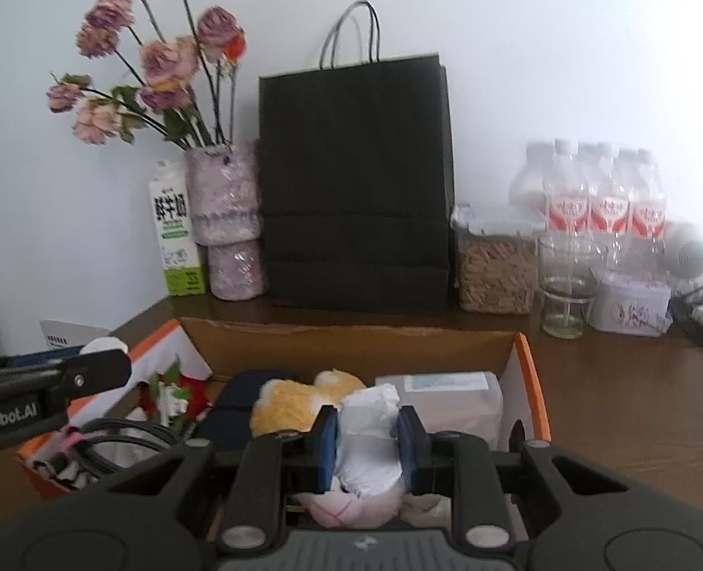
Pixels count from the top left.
Camera-to-point at [285, 218] range?
Answer: roughly 56.8 cm
Depth of the point at [265, 300] from the viewer?
Answer: roughly 63.3 cm
So how far away from us is the point at [626, 109] in this picture?
Answer: roughly 45.7 cm
